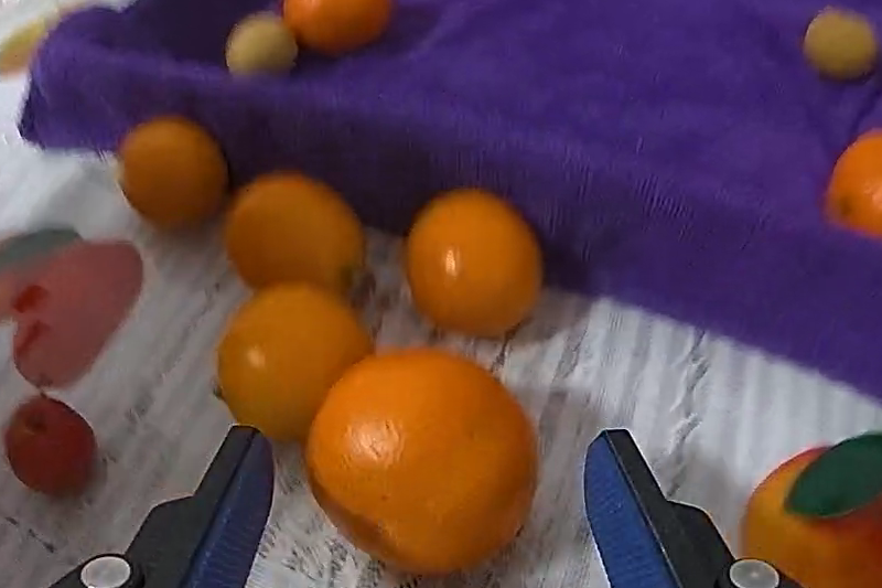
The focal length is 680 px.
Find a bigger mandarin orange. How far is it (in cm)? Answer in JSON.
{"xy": [422, 452], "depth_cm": 9.8}
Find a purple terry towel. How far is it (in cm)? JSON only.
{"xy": [588, 54], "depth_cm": 22.7}
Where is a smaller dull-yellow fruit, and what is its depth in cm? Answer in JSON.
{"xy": [262, 49], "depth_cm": 21.7}
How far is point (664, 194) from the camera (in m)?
0.14
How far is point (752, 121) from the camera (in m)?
0.20
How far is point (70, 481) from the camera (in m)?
0.14
